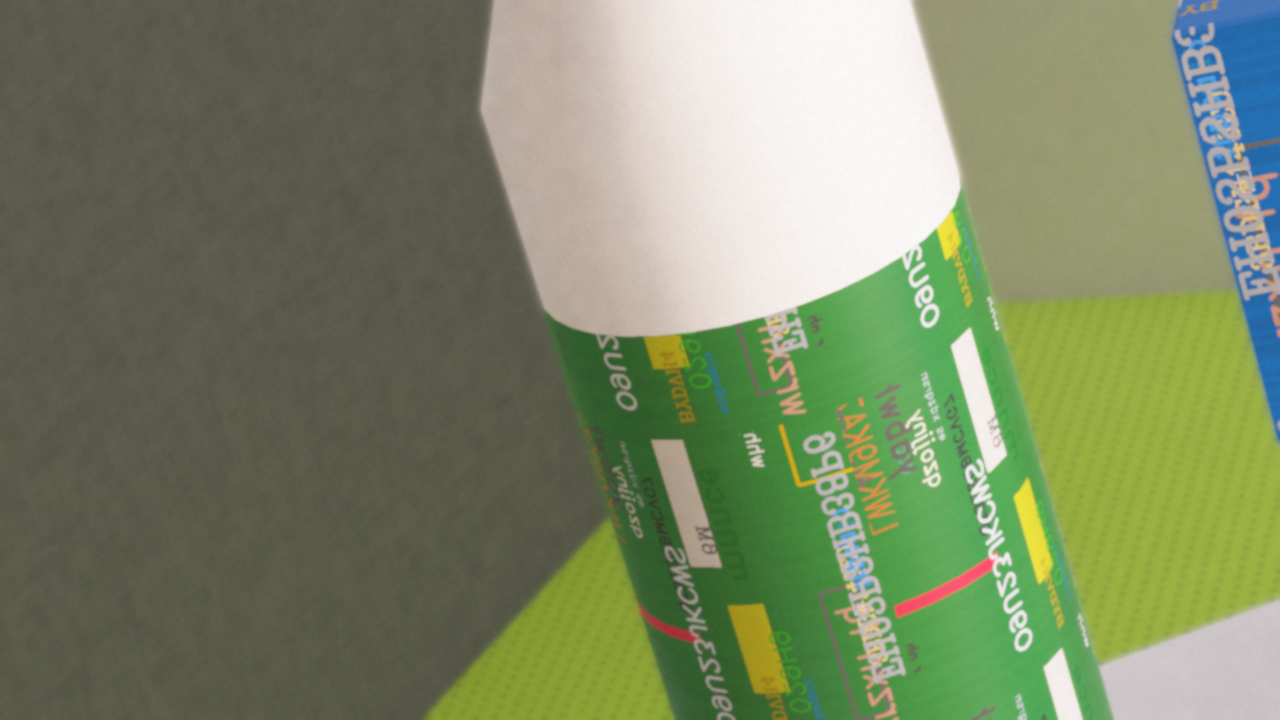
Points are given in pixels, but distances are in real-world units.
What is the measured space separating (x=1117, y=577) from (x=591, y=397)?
3.459 meters

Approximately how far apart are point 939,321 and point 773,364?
0.104 feet

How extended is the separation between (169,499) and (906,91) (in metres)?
3.320

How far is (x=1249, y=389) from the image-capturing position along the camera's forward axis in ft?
15.178

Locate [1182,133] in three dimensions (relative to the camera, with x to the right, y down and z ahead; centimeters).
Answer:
(47.2, -19.7, 477.0)

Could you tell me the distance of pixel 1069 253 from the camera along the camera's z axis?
192.31 inches

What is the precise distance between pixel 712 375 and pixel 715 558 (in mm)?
36

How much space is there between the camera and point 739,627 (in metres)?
0.946

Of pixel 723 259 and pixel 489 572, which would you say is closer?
pixel 723 259

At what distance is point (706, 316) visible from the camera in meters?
0.919

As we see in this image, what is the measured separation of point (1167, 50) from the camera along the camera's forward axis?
15.540 feet

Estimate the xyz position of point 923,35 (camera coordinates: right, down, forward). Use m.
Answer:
(0.251, -0.287, 4.845)

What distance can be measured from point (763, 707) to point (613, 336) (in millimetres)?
73

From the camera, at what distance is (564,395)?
15.443 ft

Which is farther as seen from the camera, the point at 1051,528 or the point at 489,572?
the point at 489,572

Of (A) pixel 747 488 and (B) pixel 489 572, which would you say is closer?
(A) pixel 747 488

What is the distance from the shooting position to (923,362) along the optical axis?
0.931 meters

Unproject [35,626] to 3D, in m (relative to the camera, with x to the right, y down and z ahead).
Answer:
(-0.449, 0.198, 4.068)

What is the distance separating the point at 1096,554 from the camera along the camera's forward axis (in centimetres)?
442.4

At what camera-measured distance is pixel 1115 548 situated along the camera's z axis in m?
4.424

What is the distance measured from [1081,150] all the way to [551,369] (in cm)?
52.1
